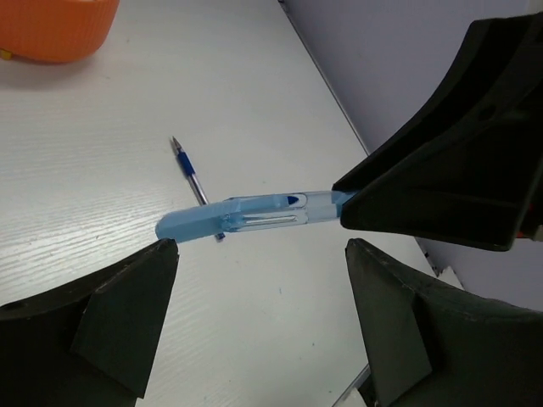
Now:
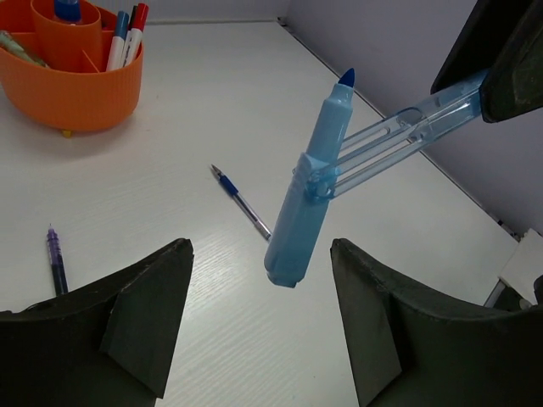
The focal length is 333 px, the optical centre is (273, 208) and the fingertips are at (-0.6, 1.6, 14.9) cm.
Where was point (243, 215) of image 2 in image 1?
[195, 201]
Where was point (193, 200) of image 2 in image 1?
[143, 171]
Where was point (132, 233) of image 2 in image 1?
[67, 194]
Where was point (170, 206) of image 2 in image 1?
[117, 172]
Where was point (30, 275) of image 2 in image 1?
out of view
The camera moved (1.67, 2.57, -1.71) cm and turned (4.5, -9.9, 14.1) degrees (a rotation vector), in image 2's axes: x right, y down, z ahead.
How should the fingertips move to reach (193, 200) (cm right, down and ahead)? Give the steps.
In image 1: (143, 171)
Lens distortion: small
Without the rotation = (143, 171) rotated by (-4.5, 9.9, -14.1) degrees = (204, 222)
Disparity in y = 222 - 200 = 22 px
Pixels from centre = 222 - 208 = 14 px
Depth = (focal length · move down - pixels from centre · move ahead) / disparity = (333 · 2.57 - 14 · (-1.71)) / 22 = (855.81 - (-23.94)) / 22 = 879.75 / 22 = 40.0 cm
Right of the camera = (x - centre x) · depth / focal length = (193 - 273) · 40.0 / 333 = -9.6 cm
Down from the camera = (y - centre y) · depth / focal length = (200 - 208) · 40.0 / 333 = -1.0 cm
Offset = (right, down, depth) - fingertips = (-9.6, -1.0, 40.0) - (-0.6, 1.6, 14.9) = (-9.0, -2.6, 25.1) cm
Between the fingers? no
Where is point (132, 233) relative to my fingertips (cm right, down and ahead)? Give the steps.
In image 1: (67, 194)
Lens distortion: small
Without the rotation = (67, 194) rotated by (-4.5, 9.9, -14.1) degrees = (144, 260)
Disparity in y = 260 - 233 = 27 px
Pixels from centre = 260 - 208 = 52 px
Depth = (focal length · move down - pixels from centre · move ahead) / disparity = (333 · 2.57 - 52 · (-1.71)) / 27 = (855.81 - (-88.92)) / 27 = 944.73 / 27 = 35.0 cm
Right of the camera = (x - centre x) · depth / focal length = (132 - 273) · 35.0 / 333 = -14.8 cm
Down from the camera = (y - centre y) · depth / focal length = (233 - 208) · 35.0 / 333 = 2.6 cm
Offset = (right, down, depth) - fingertips = (-14.8, 2.6, 35.0) - (-0.6, 1.6, 14.9) = (-14.2, 1.0, 20.1) cm
Between the fingers? no
